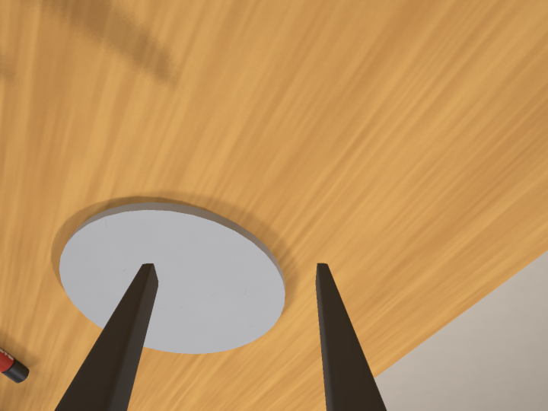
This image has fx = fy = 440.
### When you look at this photo, can you tell me which of the two, point column 35, row 360 or the coaster at column 193, row 269, is positioned farther away from the camera that took it?
Probably point column 35, row 360.

### Could you tell me how far apart point column 272, row 52 and point column 63, row 176 really are?
Roughly 0.081 m in a straight line.

### I want to know how far point column 272, row 52 is from the camera.
That's 0.116 m.

